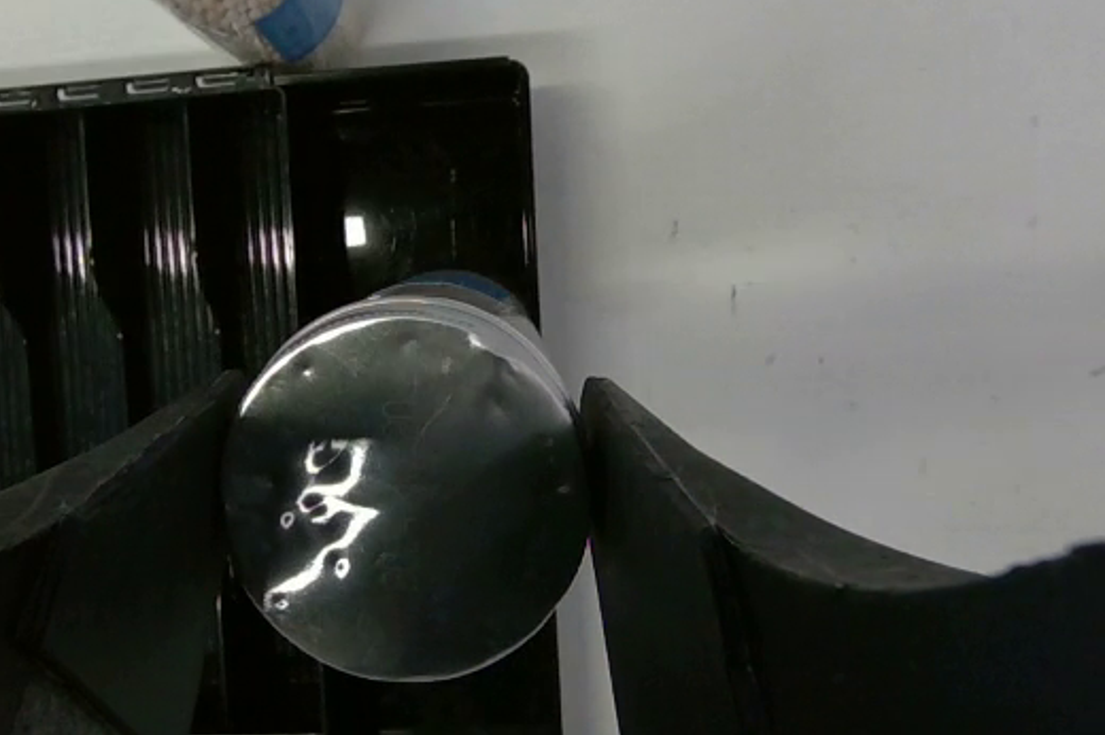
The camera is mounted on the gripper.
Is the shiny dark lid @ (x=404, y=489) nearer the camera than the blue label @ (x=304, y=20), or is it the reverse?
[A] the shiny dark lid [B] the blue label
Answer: A
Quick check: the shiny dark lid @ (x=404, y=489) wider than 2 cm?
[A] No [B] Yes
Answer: B
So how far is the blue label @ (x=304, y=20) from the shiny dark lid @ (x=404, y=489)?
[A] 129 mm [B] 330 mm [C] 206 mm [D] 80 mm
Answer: C
